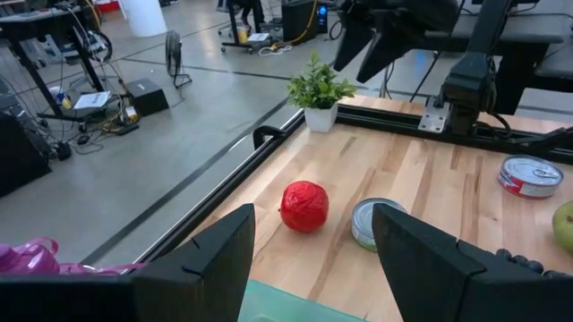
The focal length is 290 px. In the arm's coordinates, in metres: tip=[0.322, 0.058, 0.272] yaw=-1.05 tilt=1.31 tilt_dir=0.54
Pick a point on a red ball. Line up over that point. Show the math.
Red ball: pixel (304, 206)
Spot straight below the gripper: below the picture
Offset right in the picture ≈ -0.007 m
Offset up in the picture ≈ 0.235 m
Picture right, in the arm's axes = (cos(yaw), sin(yaw)) = (cos(-1.05), sin(-1.05)) = (0.498, -0.867)
Picture up, in the arm's axes = (-sin(yaw), cos(yaw)) = (0.867, 0.498)
Move = offset right × picture right + offset up × picture up = -0.007 × (0.498, -0.867) + 0.235 × (0.867, 0.498) = (0.200, 0.123) m
New position = tip + move = (0.322, 0.058) + (0.200, 0.123) = (0.522, 0.181) m
Length of the move = √(0.200² + 0.123²) = 0.235 m
Lined up before the move (within 0.02 m)? 0.235 ≥ 0.02, so no
